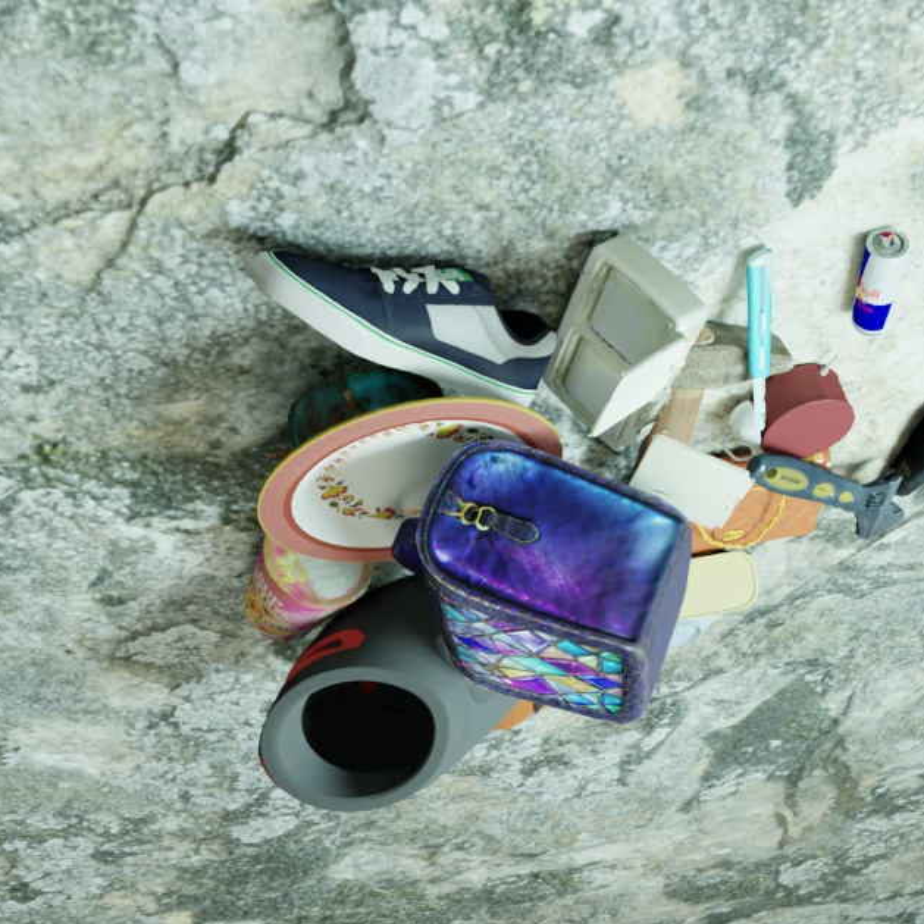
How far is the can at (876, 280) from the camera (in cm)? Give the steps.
Edge pixels: (889, 227), (869, 334)
Physical size across the view ≈ 8.5 cm
Size in pixels = √((889 - 869)² + (334 - 227)²) = 109 px
Focal length ≈ 1350 px
Distance = focal length × physical size / size in pixels = 1350 × 8.5 / 109 = 105.3 cm
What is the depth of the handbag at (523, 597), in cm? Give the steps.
Edge pixels: (399, 527), (674, 628)
Physical size across the view ≈ 22.1 cm
Size in pixels = √((674 - 399)² + (628 - 527)²) = 293 px
Distance = focal length × physical size / size in pixels = 1350 × 22.1 / 293 = 101.8 cm
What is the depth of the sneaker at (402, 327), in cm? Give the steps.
Edge pixels: (256, 255), (548, 364)
Physical size across the view ≈ 21.5 cm
Size in pixels = √((548 - 256)² + (364 - 255)²) = 312 px
Distance = focal length × physical size / size in pixels = 1350 × 21.5 / 312 = 93.0 cm
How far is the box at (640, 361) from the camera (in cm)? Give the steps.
Edge pixels: (575, 286), (752, 485)
Physical size across the view ≈ 18.7 cm
Size in pixels = √((752 - 575)² + (485 - 286)²) = 266 px
Distance = focal length × physical size / size in pixels = 1350 × 18.7 / 266 = 94.9 cm
